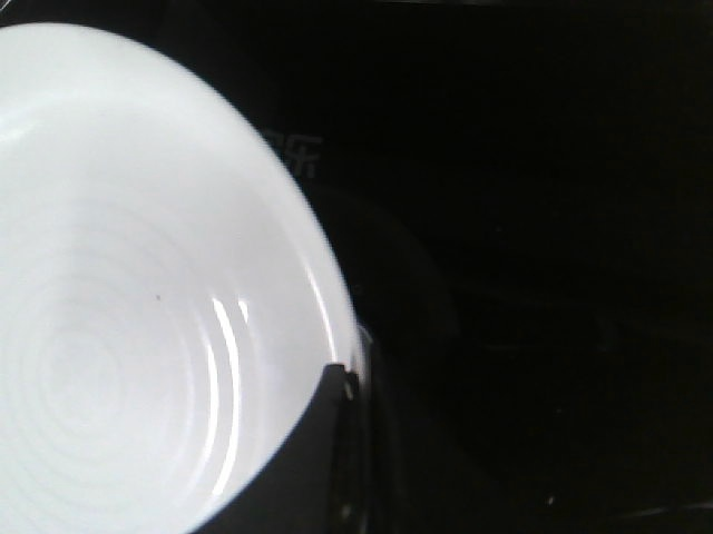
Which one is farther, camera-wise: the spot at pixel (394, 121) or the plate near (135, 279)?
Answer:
spot at pixel (394, 121)
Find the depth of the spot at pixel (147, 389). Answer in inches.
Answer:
5.6
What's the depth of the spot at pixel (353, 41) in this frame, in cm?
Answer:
19.1
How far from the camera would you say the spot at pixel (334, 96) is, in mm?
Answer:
192
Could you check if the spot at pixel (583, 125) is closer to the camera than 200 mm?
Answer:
Yes.
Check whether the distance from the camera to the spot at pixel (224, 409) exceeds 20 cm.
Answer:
No.
